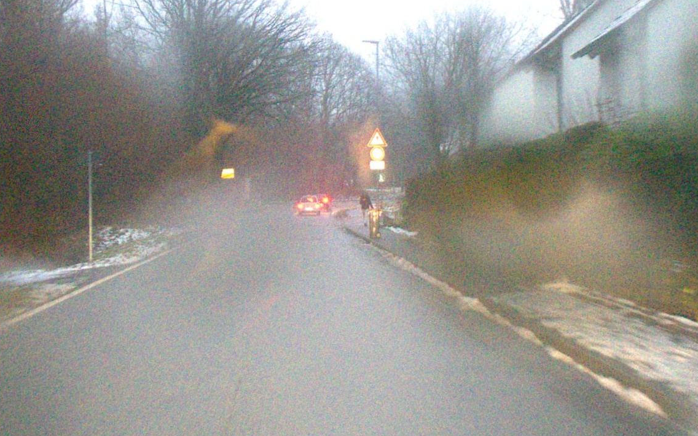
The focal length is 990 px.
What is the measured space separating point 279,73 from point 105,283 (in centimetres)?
4387

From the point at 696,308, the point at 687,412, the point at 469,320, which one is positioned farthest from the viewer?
the point at 469,320

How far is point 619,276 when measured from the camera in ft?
44.5

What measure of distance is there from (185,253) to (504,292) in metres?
13.7

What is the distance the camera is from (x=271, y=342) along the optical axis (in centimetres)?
1043

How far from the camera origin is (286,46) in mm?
58849

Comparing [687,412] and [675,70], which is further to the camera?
[675,70]

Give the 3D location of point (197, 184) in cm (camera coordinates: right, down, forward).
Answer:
(-988, -209, 6471)

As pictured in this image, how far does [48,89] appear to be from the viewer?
26.4 metres

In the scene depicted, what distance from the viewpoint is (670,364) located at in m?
8.27

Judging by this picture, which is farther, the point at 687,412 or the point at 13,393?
the point at 13,393

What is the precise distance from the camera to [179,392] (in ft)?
25.8

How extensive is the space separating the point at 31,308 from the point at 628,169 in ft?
26.7

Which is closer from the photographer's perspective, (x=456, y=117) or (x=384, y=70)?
(x=384, y=70)

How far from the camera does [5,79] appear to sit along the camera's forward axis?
81.2 ft

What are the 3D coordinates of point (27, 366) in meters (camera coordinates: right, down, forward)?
(-2.93, 1.29, 9.05)

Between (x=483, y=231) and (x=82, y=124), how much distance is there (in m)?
16.1

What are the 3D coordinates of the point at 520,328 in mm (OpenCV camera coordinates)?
(1989, 1218, 11523)

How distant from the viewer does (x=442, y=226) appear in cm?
2786

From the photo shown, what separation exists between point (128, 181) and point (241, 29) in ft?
76.2

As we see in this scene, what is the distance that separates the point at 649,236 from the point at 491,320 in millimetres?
2172

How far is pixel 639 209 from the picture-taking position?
12339 mm

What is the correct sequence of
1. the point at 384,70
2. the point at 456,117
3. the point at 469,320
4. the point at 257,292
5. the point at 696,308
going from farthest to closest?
the point at 456,117 → the point at 384,70 → the point at 257,292 → the point at 469,320 → the point at 696,308
